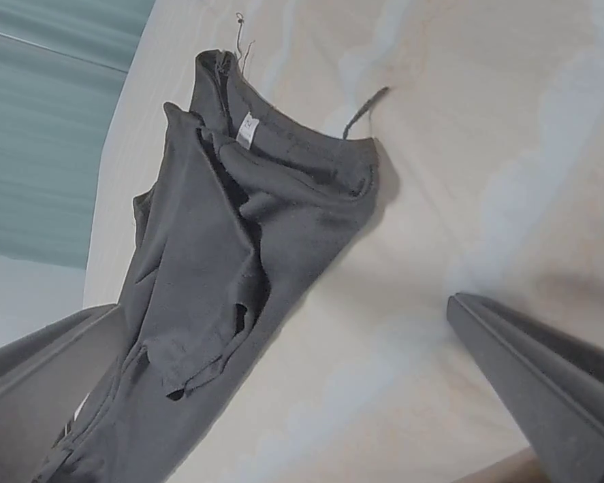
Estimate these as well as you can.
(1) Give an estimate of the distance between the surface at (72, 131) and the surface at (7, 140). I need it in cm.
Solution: 39.5cm.
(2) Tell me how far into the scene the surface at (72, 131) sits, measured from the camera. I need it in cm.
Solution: 162.6cm.
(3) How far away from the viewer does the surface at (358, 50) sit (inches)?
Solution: 5.0in.
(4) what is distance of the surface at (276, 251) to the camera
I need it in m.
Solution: 0.149m.
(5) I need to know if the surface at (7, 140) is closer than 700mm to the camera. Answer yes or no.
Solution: No.
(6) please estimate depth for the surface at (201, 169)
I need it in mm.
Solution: 206mm.
